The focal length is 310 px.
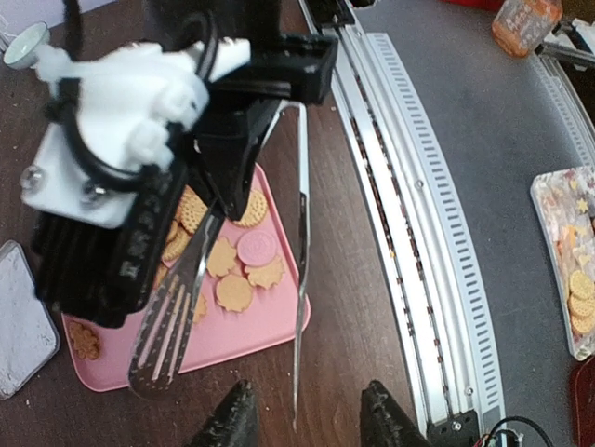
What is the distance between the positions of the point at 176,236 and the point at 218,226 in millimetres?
192

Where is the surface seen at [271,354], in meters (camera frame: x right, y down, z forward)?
(-0.038, 0.134, 0.328)

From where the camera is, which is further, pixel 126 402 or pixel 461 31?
pixel 461 31

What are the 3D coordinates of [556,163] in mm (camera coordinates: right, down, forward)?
(433, -120, 413)

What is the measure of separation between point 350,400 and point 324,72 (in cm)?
33.6

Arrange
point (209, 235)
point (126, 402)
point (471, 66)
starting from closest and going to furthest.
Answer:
point (209, 235) → point (126, 402) → point (471, 66)

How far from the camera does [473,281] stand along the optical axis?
35.7cm

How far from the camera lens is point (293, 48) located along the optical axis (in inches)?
4.12

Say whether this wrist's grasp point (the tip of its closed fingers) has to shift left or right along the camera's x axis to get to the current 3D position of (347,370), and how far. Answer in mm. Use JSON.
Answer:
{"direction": "right", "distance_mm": 46}

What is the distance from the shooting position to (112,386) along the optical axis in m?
0.295

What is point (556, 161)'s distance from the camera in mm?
414

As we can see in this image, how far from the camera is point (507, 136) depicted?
0.414 meters

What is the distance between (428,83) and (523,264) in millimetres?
305

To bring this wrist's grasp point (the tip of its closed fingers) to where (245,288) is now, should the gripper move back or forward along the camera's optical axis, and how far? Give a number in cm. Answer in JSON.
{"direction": "forward", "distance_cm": 23.2}

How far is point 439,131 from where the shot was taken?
0.404 metres

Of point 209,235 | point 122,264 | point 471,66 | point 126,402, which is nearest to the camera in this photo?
point 122,264

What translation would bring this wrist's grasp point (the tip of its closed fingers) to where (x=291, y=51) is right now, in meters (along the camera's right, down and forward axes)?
(-0.006, -0.120, 0.009)

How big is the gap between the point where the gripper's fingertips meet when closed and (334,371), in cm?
25.8

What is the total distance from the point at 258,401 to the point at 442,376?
223 millimetres

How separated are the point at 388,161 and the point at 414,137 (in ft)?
0.185

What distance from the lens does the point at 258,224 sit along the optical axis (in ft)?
1.159

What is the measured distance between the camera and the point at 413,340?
1.126 feet

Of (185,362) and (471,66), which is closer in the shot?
(185,362)

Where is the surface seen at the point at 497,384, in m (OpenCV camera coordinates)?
(0.254, 0.199, 0.328)

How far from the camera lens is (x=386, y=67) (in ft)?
1.401

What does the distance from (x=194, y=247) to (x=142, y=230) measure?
0.261ft

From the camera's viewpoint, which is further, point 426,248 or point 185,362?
point 426,248
